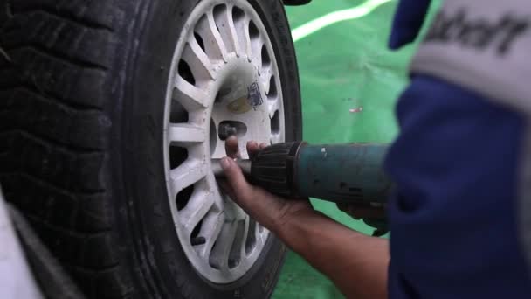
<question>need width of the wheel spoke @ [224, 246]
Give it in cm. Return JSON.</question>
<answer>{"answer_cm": 2.1}</answer>
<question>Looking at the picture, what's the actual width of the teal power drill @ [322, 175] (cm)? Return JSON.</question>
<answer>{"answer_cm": 6.8}</answer>
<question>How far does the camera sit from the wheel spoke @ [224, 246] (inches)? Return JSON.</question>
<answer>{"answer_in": 41.5}</answer>
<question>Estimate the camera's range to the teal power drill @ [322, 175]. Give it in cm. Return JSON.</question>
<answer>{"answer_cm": 94.4}</answer>
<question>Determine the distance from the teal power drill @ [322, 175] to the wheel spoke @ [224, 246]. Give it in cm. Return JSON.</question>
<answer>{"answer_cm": 20.1}</answer>
